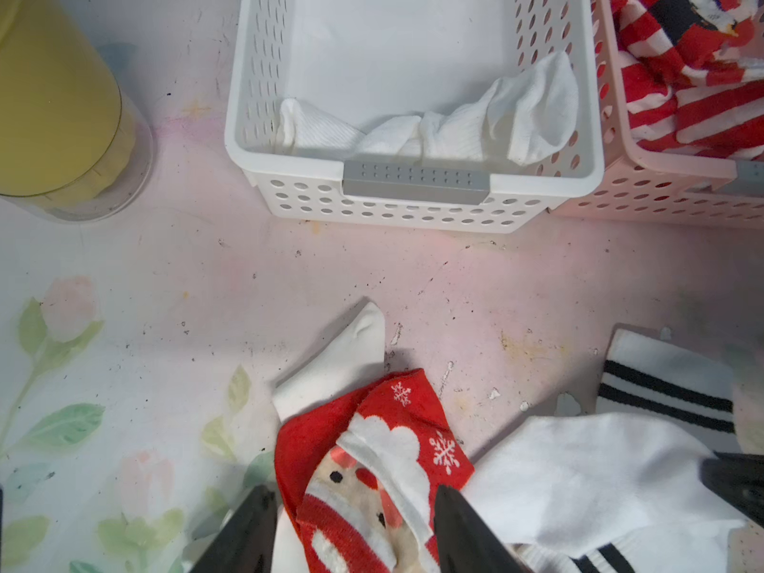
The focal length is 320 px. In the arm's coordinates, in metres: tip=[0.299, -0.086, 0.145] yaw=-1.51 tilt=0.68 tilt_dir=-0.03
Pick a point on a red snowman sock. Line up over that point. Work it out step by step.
Red snowman sock: pixel (384, 461)
Going straight down, the gripper lands at: (344, 431)
Gap right in the picture: about 0.023 m
Gap up in the picture: about -0.014 m
Picture right, in the arm's axes = (cos(yaw), sin(yaw)) = (cos(-1.51), sin(-1.51)) = (0.061, -0.998)
Picture up, in the arm's axes = (-sin(yaw), cos(yaw)) = (0.998, 0.061)
Move = gap right * picture right + gap up * picture up = 0.023 * (0.061, -0.998) + (-0.014) * (0.998, 0.061) = (-0.013, -0.024) m
Target = tip + move = (0.299, -0.086) + (-0.013, -0.024) = (0.286, -0.110) m
Length of the move = sqrt((-0.013)^2 + (-0.024)^2) = 0.027 m
Lined up before moving (within 0.02 m)? 0.027 >= 0.02, so no
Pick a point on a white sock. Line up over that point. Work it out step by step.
White sock: pixel (503, 118)
Going straight down, the gripper lands at: (344, 431)
Gap right in the picture: about 0.110 m
Gap up in the picture: about 0.194 m
Picture right, in the arm's axes = (cos(yaw), sin(yaw)) = (cos(-1.51), sin(-1.51)) = (0.061, -0.998)
Picture up, in the arm's axes = (-sin(yaw), cos(yaw)) = (0.998, 0.061)
Move = gap right * picture right + gap up * picture up = 0.110 * (0.061, -0.998) + 0.194 * (0.998, 0.061) = (0.200, -0.098) m
Target = tip + move = (0.299, -0.086) + (0.200, -0.098) = (0.499, -0.184) m
Length of the move = sqrt(0.200^2 + (-0.098)^2) = 0.223 m
Lined up before moving (within 0.02 m)? 0.223 >= 0.02, so no
